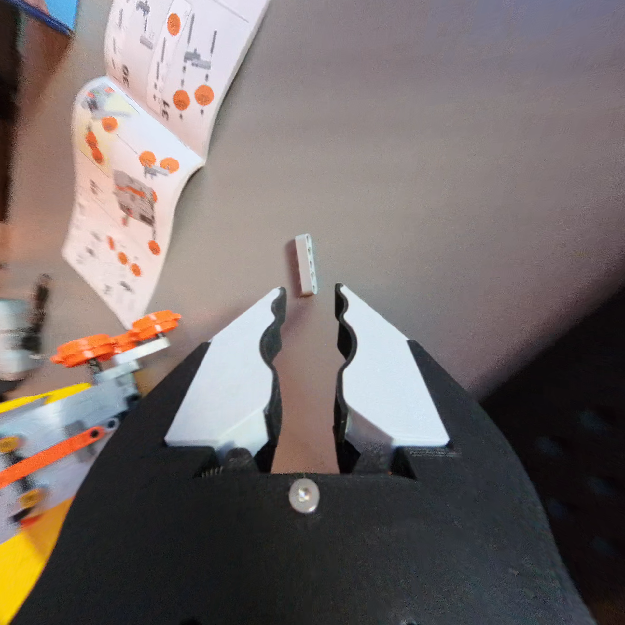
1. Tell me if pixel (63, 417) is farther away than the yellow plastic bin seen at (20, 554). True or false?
False.
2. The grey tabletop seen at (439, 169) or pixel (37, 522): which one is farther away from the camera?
pixel (37, 522)
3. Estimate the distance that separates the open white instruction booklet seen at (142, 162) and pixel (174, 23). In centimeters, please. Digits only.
9.2
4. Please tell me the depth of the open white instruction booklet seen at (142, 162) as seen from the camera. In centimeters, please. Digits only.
20.0
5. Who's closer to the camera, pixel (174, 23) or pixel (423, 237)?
pixel (423, 237)
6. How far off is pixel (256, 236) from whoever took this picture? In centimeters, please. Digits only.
19.0
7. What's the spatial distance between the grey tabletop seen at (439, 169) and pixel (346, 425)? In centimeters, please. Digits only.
13.7
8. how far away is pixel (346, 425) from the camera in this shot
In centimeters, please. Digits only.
7.3
